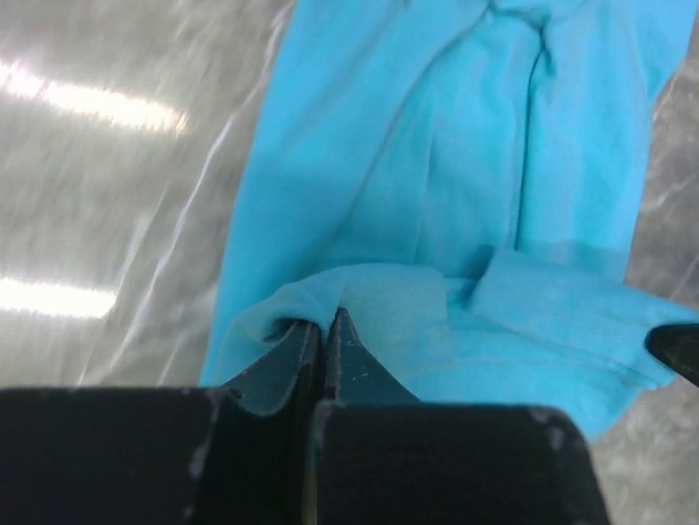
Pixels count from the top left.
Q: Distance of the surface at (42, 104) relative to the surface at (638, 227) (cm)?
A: Straight line: 31.2 centimetres.
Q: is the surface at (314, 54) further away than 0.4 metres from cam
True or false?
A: False
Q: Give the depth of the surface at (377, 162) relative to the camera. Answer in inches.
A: Somewhere near 7.6 inches.
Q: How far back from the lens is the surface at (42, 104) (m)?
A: I'd say 0.153 metres.
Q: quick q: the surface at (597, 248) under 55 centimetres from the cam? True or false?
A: True
